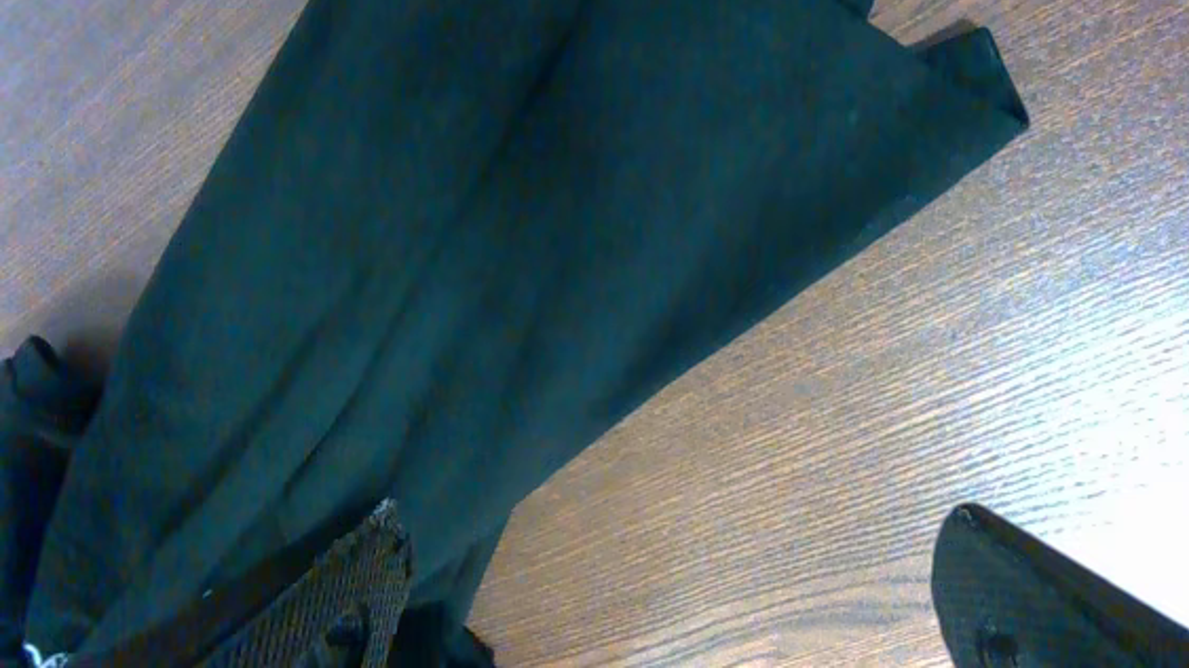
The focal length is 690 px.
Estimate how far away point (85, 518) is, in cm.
30.9
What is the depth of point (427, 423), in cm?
26.8
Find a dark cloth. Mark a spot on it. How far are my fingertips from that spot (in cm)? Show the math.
Where the fingertips would meet: pixel (668, 537), depth ≈ 9.5 cm
Dark cloth: pixel (583, 132), depth ≈ 23.7 cm
Forward = object depth − fingertip depth = 23.7 − 9.5 = 14.2 cm
Right of the fingertips ≈ -2.9 cm
Down from the fingertips ≈ -8.8 cm
Total distance = √(forward² + right² + down²) = √(14.2² + (-2.9)² + (-8.8)²) = 17.0 cm
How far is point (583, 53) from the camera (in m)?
0.23
